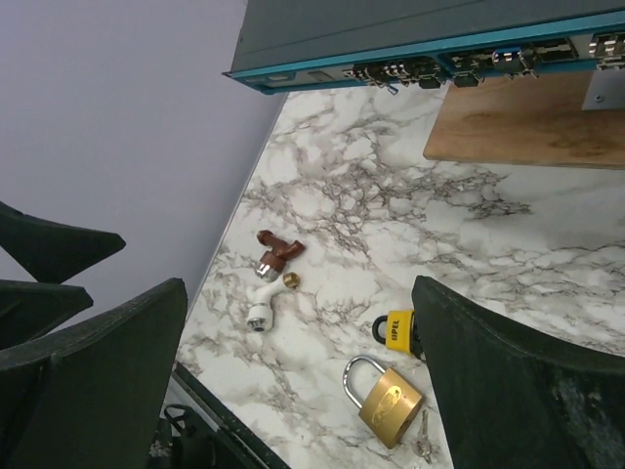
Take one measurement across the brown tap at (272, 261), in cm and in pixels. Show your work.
True size ~ 7.1 cm
Endpoints: (266, 280), (281, 239)
Size in the image = sqrt((281 - 266)**2 + (280 - 239)**2) = 44 px
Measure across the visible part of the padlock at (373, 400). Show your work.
True size ~ 6.5 cm
Endpoints: (359, 415), (400, 375)
Size in the image = sqrt((400 - 359)**2 + (415 - 375)**2) = 57 px
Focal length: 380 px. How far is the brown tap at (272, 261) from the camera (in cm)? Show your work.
Depth = focal length * true size / size in the image = 380 * 7.1 / 44 = 61.3 cm
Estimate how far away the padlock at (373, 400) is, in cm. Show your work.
Depth = focal length * true size / size in the image = 380 * 6.5 / 57 = 43.3 cm
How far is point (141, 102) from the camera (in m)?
0.693
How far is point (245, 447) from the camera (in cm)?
53.8
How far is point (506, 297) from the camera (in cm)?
38.9
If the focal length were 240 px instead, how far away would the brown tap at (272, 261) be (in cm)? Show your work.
Depth = focal length * true size / size in the image = 240 * 7.1 / 44 = 38.7 cm
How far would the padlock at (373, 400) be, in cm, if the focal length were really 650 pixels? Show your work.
Depth = focal length * true size / size in the image = 650 * 6.5 / 57 = 74.1 cm
